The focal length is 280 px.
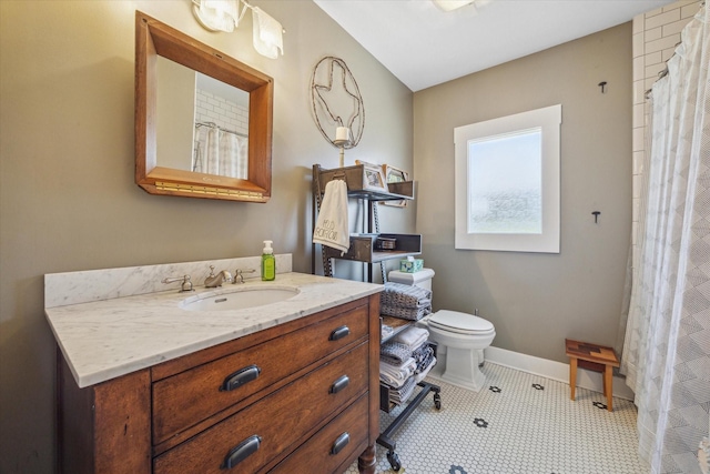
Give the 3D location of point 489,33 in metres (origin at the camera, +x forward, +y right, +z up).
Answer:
(1.90, 0.92, 1.38)

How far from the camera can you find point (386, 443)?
1299 mm

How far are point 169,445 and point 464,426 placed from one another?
4.97 feet

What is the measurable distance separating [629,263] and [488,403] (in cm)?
127

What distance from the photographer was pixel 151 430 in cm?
55

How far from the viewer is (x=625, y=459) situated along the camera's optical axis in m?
1.31

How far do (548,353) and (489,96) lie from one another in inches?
81.5

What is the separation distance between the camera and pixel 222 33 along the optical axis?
1226mm

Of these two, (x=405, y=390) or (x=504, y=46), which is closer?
(x=405, y=390)

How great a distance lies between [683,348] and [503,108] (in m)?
1.92

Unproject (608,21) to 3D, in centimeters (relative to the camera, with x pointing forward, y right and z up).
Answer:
(181, 164, 139)

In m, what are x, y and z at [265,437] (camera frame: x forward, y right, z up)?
(0.76, -0.24, -0.54)

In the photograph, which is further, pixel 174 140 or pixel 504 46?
pixel 504 46

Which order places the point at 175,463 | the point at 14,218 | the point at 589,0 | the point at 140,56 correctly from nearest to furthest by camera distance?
the point at 175,463 < the point at 14,218 < the point at 140,56 < the point at 589,0

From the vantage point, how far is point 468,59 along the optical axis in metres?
2.18

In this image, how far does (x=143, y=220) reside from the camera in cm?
101

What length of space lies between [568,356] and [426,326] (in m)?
0.97

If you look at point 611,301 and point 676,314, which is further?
point 611,301

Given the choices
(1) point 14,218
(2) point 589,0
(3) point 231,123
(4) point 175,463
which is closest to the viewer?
(4) point 175,463

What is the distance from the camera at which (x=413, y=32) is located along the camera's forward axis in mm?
1891

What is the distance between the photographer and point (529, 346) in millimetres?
2150

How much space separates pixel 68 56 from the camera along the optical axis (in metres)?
0.86

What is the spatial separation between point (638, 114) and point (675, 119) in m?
0.68
